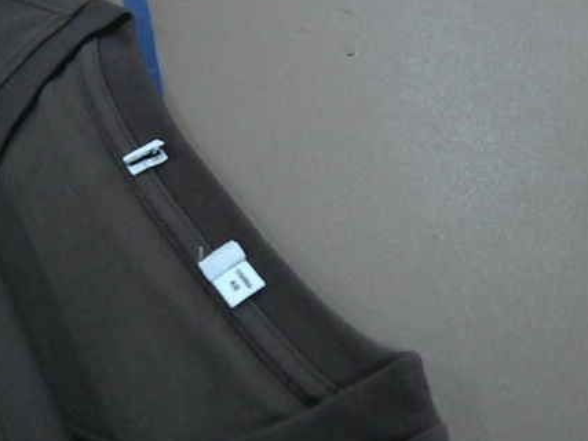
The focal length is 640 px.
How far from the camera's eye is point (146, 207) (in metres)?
0.214

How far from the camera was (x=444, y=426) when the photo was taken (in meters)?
0.167

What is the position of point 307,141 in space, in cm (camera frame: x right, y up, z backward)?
(0.5, 2.7, -21.6)

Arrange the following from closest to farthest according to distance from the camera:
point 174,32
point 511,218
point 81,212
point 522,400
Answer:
point 522,400
point 511,218
point 81,212
point 174,32

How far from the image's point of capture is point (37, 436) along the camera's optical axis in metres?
0.176

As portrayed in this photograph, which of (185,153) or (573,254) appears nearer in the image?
(573,254)

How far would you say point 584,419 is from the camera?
0.162 meters

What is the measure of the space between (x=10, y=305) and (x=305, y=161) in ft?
0.328

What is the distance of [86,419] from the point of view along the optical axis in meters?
0.186

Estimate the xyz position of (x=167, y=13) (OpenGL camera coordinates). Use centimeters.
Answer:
(-5.0, 8.2, -25.4)

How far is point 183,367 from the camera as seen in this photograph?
7.37 inches

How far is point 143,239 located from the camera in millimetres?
209

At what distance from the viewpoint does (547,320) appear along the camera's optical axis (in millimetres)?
175

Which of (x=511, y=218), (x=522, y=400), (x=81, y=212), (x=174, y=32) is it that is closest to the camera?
(x=522, y=400)

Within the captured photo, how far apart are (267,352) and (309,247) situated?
3.4 centimetres

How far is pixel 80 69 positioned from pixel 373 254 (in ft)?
0.443

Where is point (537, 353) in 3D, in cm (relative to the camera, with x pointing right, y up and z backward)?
(6.7, -3.7, -17.1)

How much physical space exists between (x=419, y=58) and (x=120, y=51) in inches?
4.44

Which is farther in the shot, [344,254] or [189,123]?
[189,123]

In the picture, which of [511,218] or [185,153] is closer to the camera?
[511,218]

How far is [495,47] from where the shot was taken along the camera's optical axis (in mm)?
220

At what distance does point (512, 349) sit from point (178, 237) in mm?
107

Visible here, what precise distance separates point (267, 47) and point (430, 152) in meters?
0.076
